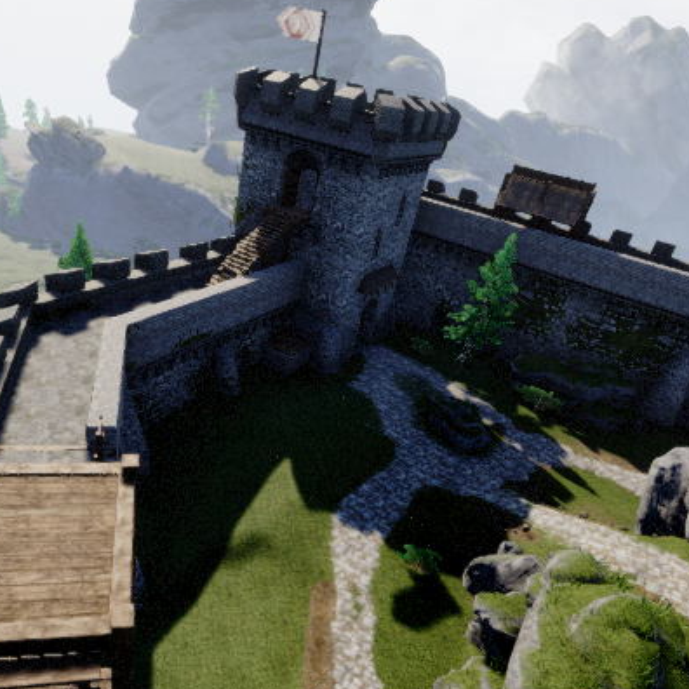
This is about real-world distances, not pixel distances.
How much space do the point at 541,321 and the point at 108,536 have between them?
44306 millimetres

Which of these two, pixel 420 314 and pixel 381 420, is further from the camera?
pixel 420 314

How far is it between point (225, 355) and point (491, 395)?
19.9 meters

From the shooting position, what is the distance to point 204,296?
2986cm

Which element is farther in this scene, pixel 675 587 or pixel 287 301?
pixel 287 301

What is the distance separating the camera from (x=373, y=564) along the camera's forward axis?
24015 mm

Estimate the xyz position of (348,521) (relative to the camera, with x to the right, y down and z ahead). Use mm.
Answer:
(152, 8543, 26184)

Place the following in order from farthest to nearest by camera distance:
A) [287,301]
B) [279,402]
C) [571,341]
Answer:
1. [571,341]
2. [287,301]
3. [279,402]

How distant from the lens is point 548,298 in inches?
1832

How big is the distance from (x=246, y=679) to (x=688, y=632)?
15483 mm

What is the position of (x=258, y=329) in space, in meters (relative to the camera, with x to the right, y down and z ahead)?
(-5.87, -0.88, 37.09)

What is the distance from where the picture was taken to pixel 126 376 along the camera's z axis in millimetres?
25681

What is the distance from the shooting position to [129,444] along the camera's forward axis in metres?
26.8

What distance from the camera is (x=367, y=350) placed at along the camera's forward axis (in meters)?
44.7

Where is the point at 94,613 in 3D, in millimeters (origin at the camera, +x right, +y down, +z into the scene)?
(-3109, 3348, 6315)

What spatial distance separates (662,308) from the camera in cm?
4283

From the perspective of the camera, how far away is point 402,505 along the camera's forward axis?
92.0 feet

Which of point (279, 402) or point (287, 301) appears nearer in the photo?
point (279, 402)

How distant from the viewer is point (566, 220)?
145ft

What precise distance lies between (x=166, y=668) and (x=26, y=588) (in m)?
16.1

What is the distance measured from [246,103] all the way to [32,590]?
36100mm

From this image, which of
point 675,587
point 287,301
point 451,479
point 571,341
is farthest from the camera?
point 571,341

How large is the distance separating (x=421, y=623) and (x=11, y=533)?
1864cm
